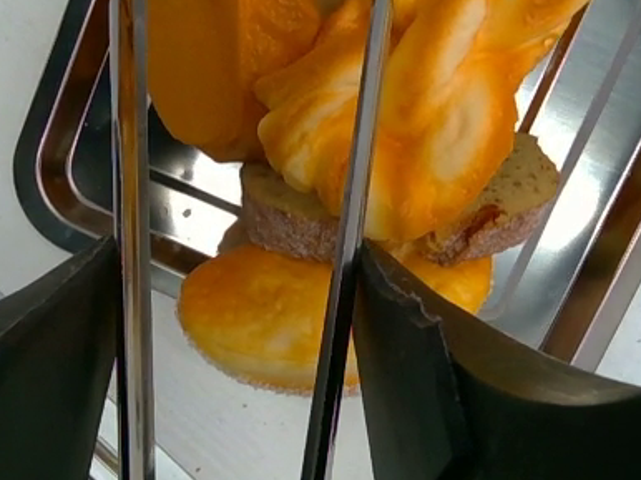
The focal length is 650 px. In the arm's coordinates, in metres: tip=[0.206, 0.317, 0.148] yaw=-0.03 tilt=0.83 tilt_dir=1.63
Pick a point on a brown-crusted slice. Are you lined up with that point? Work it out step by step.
Brown-crusted slice: at (284, 220)
Spot straight below the gripper: (267, 216)
Gap right in the image ≈ 0.006 m
Gap up in the image ≈ 0.000 m
Image right, in the arm's axes = (cos(yaw), sin(yaw)) = (cos(-0.03), sin(-0.03)) = (1.000, -0.030)
Image up, in the arm's axes = (-sin(yaw), cos(yaw)) = (0.030, 1.000)
Move = gap right × image right + gap up × image up = 0.006 × (1.000, -0.030) + 0.000 × (0.030, 1.000) = (0.006, 0.000) m
Goal = tip + move = (0.206, 0.317) + (0.006, 0.000) = (0.212, 0.317) m
Length of the move = √(0.006² + 0.000²) = 0.006 m
Lined up (within 0.02 m)? 0.006 < 0.02, so yes
